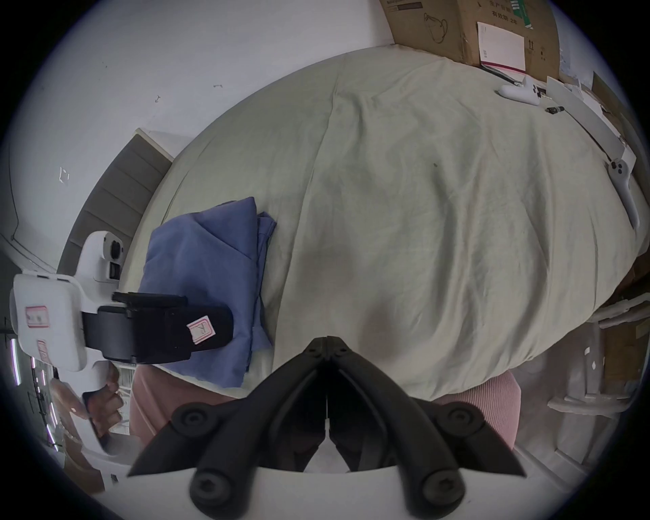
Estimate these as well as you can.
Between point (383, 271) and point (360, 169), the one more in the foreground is point (383, 271).
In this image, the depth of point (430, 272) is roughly 12.4 cm.
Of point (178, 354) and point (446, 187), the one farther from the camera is point (446, 187).
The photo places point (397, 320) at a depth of 12.2 cm.
